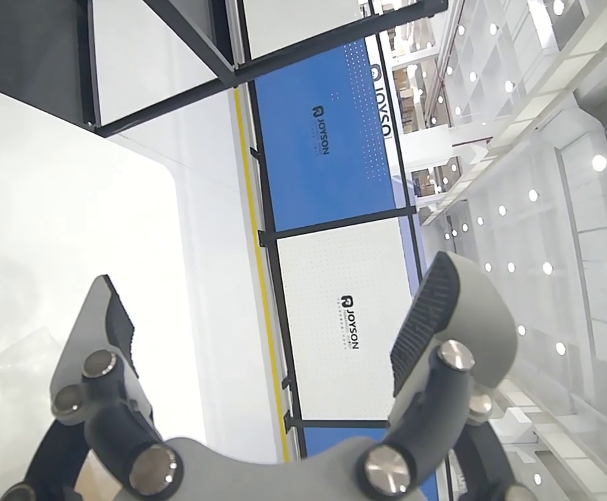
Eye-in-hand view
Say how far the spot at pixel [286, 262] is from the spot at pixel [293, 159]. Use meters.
My estimate is 0.796 meters.
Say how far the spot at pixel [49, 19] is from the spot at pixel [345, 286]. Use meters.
My estimate is 2.044 meters.
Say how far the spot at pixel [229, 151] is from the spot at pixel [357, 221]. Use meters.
My estimate is 1.030 meters.
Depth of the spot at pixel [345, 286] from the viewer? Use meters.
Estimated at 2.300 meters.
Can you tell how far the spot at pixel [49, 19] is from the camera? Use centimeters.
Around 59.5 centimeters.
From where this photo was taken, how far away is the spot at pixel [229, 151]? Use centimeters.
Approximately 212.9 centimeters.
